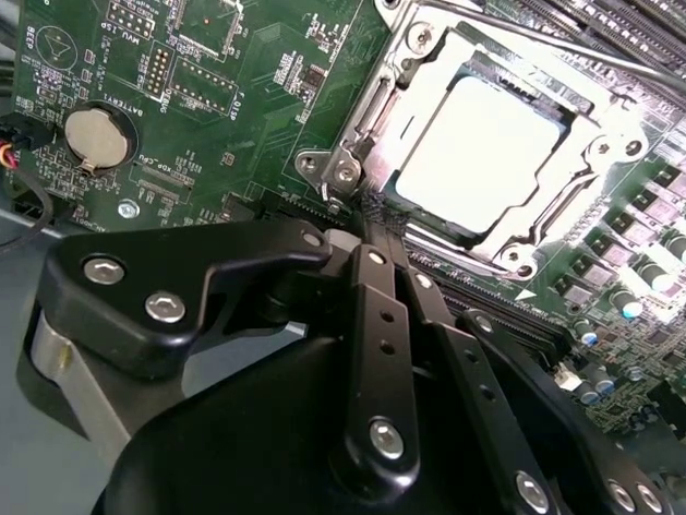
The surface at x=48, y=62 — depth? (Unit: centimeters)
13.3
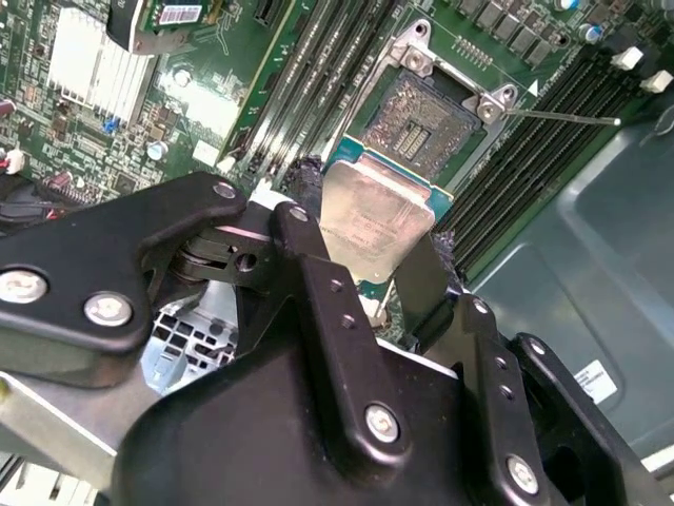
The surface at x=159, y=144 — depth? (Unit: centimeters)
23.7
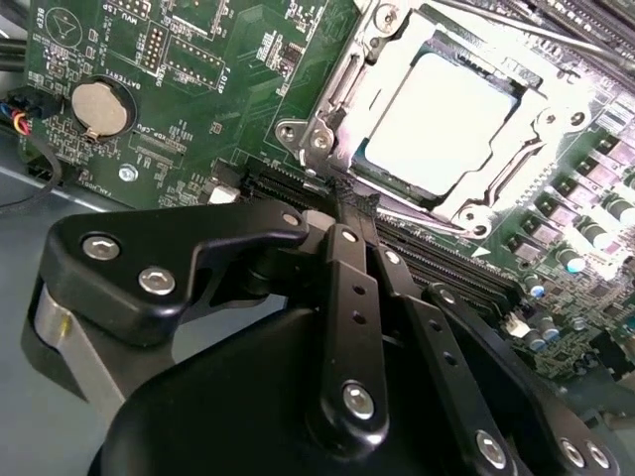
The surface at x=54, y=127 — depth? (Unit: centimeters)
15.4
